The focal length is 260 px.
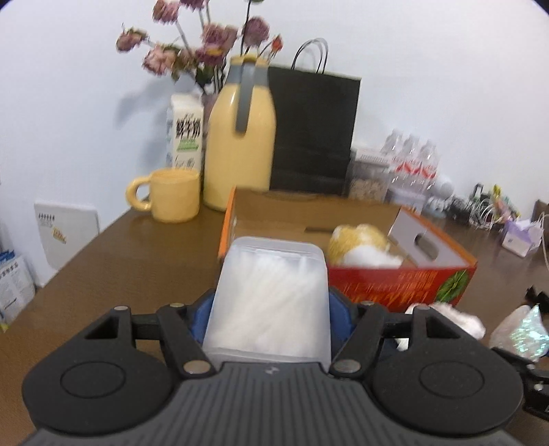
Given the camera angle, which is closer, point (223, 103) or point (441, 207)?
point (223, 103)

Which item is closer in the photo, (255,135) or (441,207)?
(255,135)

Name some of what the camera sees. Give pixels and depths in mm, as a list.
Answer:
- yellow ceramic mug [172,196]: 413 mm
- brown wooden table [137,254]: 328 mm
- white milk carton [185,132]: 522 mm
- cardboard box [405,281]: 247 mm
- grey handle [244,103]: 390 mm

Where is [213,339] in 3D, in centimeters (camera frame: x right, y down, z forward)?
(-2.4, 4.6, 9.8)

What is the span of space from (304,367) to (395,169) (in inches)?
28.57

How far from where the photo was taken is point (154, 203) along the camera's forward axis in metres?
0.421

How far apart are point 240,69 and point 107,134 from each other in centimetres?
55.3

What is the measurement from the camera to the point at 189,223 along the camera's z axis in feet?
1.435

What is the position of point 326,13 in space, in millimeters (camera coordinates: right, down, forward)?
(151, -609, 520)

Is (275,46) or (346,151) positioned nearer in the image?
(275,46)

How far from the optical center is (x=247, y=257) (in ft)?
0.430

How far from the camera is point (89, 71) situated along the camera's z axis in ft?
1.882

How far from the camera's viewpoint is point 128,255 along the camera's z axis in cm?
32.3

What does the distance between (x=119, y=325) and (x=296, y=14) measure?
78.5 centimetres

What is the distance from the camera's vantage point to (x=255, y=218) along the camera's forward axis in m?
0.443

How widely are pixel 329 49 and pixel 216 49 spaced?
341 millimetres

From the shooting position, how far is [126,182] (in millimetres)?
745

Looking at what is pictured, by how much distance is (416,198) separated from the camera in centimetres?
61.4
